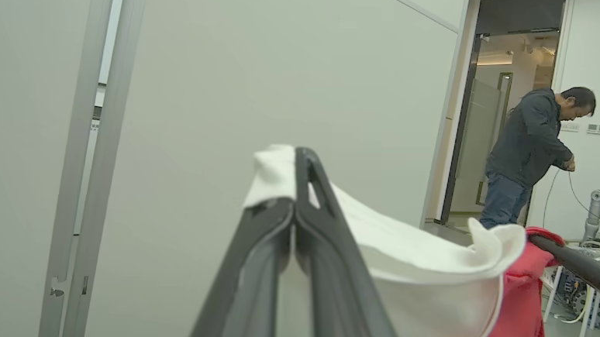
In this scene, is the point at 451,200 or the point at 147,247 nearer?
the point at 147,247

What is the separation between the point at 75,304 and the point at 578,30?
430.2 centimetres

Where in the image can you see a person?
(530, 154)

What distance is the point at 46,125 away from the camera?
1.966ft

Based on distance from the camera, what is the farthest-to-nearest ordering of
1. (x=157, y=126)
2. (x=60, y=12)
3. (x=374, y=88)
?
(x=374, y=88), (x=157, y=126), (x=60, y=12)

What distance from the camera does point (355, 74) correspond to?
102.8 centimetres

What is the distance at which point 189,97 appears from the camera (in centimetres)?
75.2

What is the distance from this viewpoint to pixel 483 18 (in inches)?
155.19

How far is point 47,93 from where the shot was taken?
1.942 ft

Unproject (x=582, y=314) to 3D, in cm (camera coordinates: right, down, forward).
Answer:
(173.3, 89.3, 240.4)

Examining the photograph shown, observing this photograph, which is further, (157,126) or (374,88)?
(374,88)

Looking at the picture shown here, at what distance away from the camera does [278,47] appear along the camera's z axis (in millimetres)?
866

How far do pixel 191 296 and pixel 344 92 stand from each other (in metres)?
0.63

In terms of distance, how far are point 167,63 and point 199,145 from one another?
17.6cm

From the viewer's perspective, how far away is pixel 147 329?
0.78 m

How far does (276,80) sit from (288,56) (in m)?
0.07

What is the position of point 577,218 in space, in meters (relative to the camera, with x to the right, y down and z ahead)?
(2.394, 0.426, 3.351)

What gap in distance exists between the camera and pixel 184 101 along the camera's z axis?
0.75 meters
